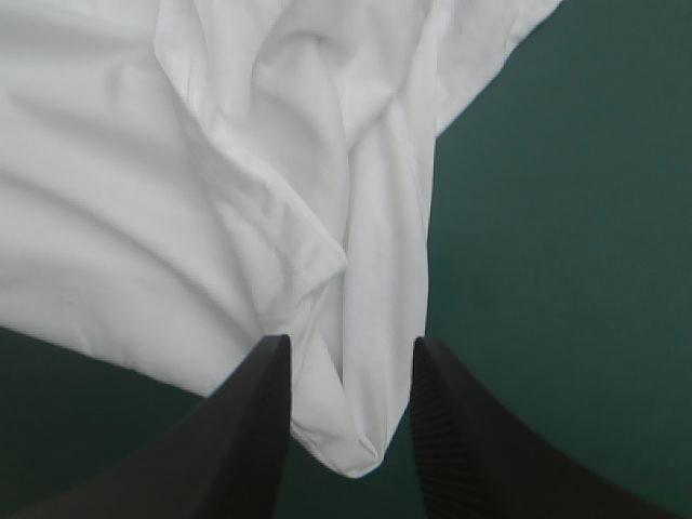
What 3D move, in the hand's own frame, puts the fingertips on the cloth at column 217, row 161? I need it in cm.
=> 7.0 cm left, then 0.8 cm up, then 18.1 cm forward
